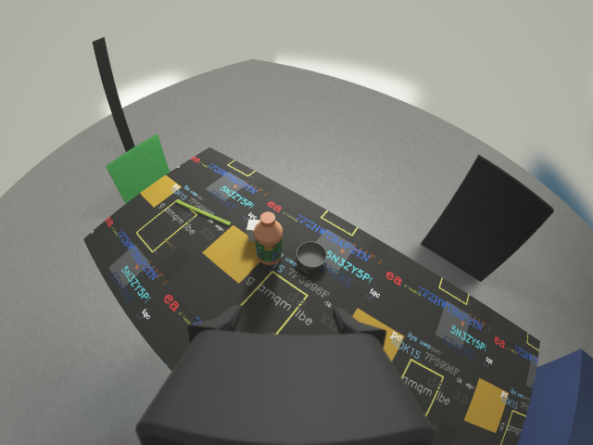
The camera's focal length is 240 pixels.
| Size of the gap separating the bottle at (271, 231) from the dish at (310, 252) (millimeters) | 35 |
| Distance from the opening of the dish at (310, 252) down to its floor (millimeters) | 18 |
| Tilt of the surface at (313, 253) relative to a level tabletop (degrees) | 1 |
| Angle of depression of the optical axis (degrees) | 50 |
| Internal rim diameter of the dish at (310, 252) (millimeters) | 69 |
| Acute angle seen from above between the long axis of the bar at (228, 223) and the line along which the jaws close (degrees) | 23 |
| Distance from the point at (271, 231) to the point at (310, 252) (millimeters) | 145 |
